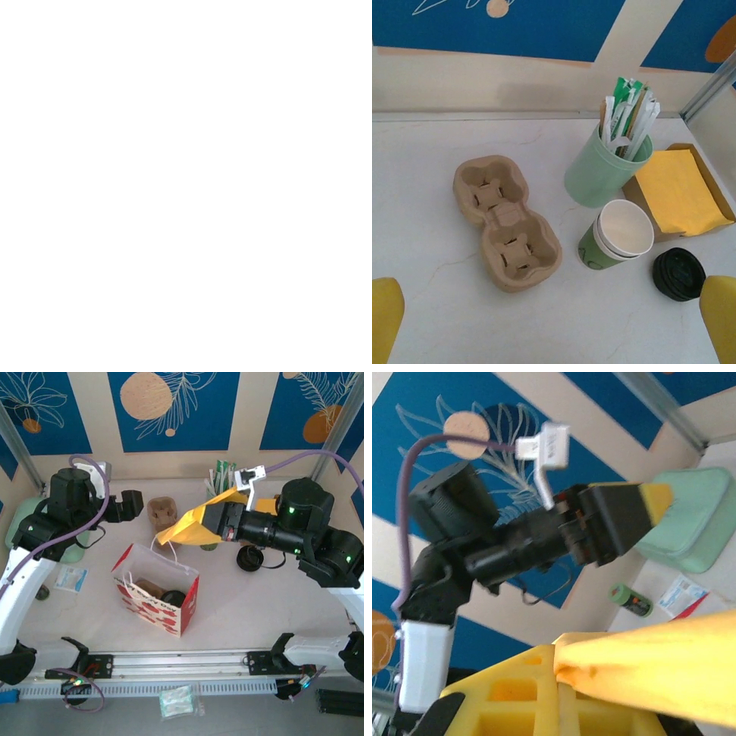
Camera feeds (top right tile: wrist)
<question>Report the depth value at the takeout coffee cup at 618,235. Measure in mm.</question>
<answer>434 mm</answer>
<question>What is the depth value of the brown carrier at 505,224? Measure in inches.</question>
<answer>17.0 in</answer>
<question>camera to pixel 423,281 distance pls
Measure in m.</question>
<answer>0.427 m</answer>
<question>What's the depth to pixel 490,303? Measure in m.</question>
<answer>0.441 m</answer>
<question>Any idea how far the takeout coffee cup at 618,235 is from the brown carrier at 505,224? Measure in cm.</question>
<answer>16.6 cm</answer>
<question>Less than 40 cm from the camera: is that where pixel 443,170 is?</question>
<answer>Nope</answer>
